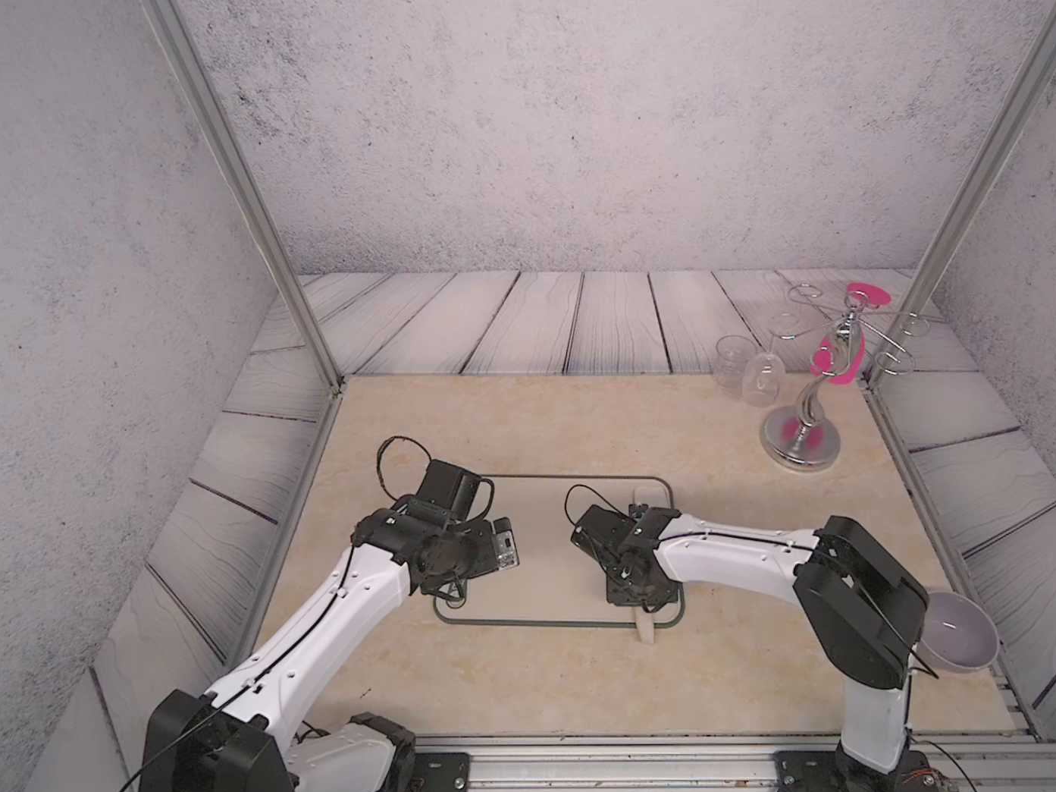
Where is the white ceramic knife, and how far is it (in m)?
(646, 623), 0.866 m
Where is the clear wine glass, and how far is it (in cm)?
(763, 375), 103.7 cm
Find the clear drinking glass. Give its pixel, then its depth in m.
(730, 351), 1.219 m
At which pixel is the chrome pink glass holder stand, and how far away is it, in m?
(792, 438), 1.118 m
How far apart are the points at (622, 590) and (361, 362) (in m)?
0.781
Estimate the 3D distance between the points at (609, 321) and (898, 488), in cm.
63.0
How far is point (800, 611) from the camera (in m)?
0.502
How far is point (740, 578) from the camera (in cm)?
57.3
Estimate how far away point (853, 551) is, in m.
0.509
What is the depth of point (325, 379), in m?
1.249
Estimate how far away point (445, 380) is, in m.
1.248
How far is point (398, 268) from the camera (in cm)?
107.8
